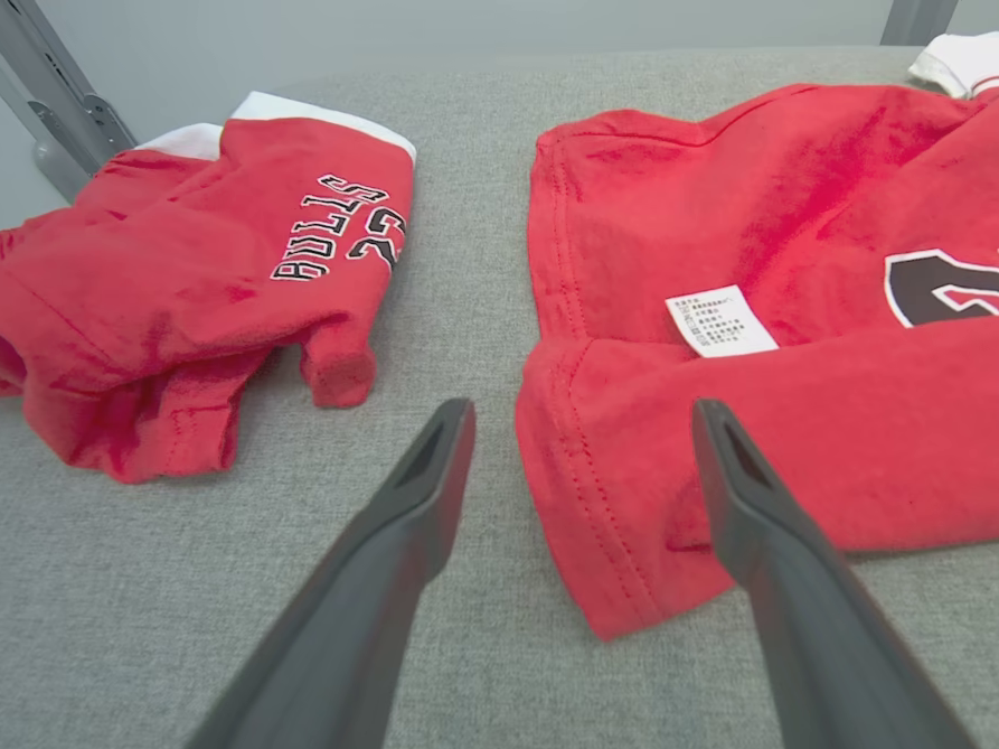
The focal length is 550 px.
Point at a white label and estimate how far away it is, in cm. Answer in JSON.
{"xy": [722, 320], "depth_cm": 17.7}
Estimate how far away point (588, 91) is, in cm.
31.3
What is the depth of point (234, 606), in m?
0.159
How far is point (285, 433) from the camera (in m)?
0.189
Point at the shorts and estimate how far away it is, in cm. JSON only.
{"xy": [153, 291], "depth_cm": 16.7}
